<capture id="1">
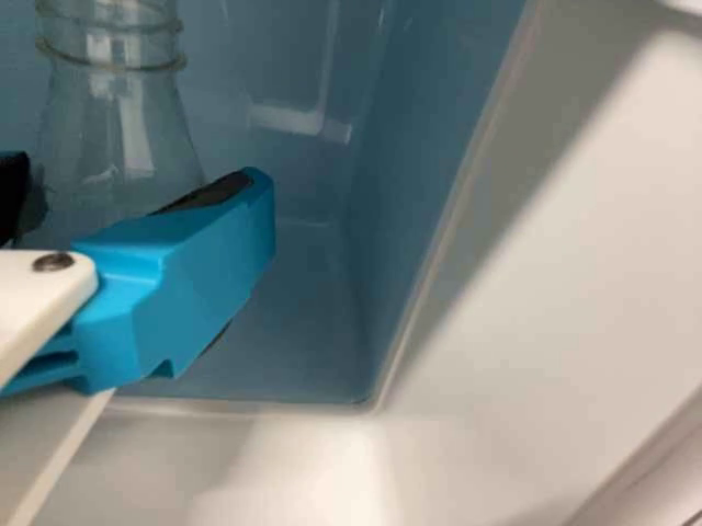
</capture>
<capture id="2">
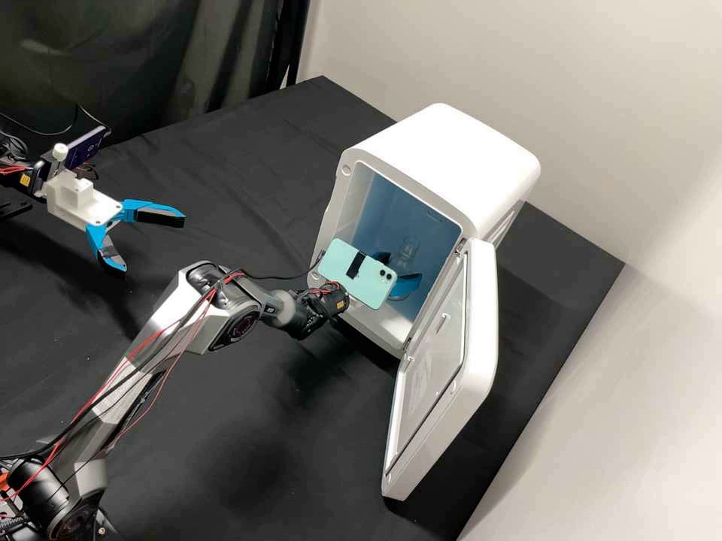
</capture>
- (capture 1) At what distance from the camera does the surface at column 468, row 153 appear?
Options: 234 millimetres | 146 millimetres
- 146 millimetres
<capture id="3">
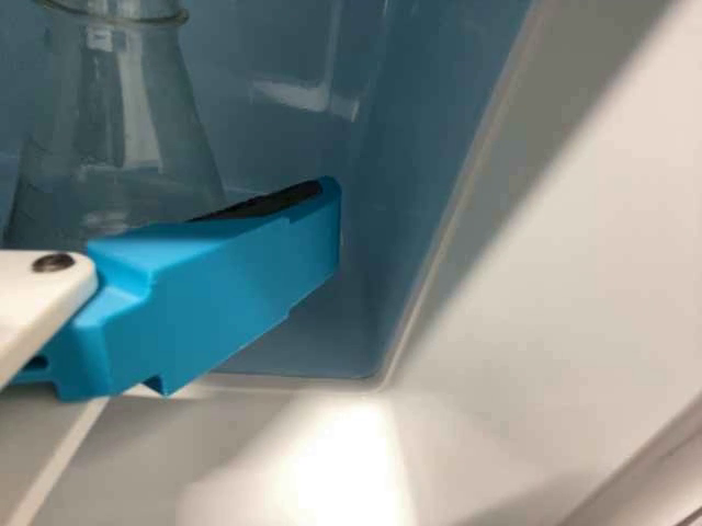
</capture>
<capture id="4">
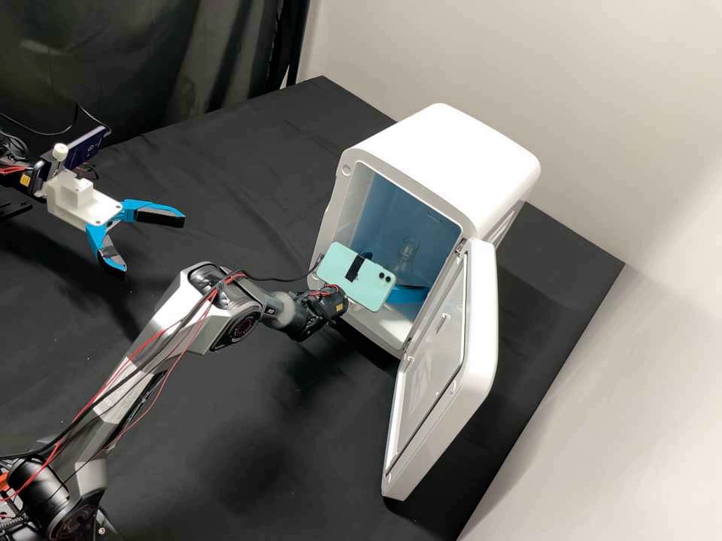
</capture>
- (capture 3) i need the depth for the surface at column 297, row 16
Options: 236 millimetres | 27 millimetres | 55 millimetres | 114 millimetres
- 236 millimetres
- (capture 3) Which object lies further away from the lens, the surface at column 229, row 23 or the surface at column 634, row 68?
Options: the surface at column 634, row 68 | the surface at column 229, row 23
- the surface at column 229, row 23
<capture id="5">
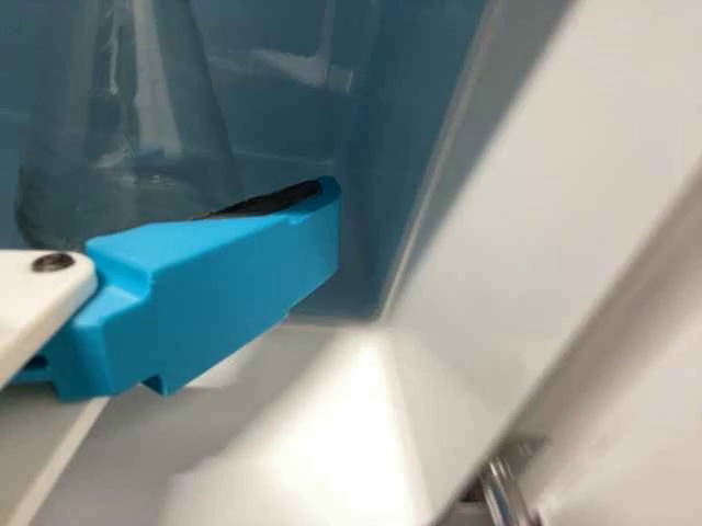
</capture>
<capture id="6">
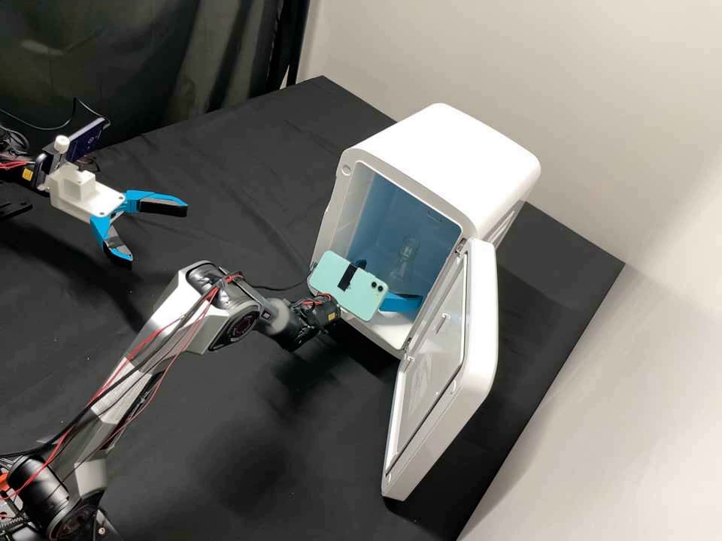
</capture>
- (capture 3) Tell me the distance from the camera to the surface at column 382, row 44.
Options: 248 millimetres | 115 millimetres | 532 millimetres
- 248 millimetres
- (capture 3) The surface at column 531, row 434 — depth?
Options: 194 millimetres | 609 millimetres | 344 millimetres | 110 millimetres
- 110 millimetres
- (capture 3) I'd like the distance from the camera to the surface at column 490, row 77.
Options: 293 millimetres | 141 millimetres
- 141 millimetres
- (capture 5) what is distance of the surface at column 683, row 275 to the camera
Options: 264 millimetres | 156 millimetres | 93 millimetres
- 93 millimetres
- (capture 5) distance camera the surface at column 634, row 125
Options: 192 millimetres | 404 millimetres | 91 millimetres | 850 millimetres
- 91 millimetres
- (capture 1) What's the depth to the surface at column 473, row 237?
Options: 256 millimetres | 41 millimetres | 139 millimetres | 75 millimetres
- 139 millimetres
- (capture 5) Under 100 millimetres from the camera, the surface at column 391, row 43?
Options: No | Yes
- No
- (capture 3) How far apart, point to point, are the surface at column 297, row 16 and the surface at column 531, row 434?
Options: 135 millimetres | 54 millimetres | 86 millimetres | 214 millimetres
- 214 millimetres
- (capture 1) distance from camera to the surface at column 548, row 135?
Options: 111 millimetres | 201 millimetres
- 111 millimetres
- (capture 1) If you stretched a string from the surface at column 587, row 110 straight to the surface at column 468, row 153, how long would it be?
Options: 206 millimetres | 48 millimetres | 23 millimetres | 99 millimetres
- 48 millimetres
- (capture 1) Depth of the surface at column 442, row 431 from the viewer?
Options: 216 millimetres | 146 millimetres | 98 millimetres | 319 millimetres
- 146 millimetres
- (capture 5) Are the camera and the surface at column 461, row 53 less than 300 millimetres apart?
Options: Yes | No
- Yes
